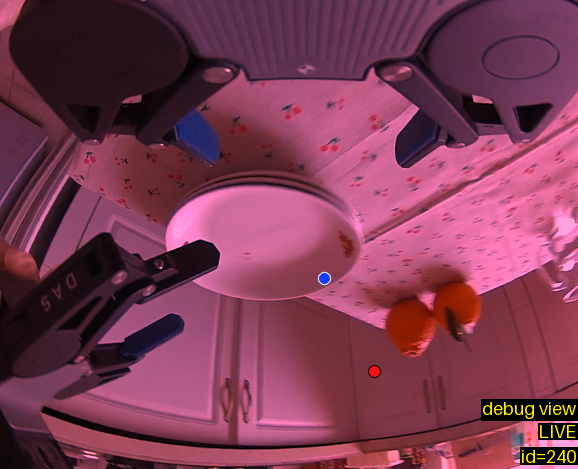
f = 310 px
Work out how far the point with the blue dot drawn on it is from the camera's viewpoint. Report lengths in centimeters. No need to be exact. Around 32 cm
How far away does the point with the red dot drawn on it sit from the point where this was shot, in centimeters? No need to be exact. Around 120 cm
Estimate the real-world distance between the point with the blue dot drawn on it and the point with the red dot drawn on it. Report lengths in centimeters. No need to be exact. Around 109 cm
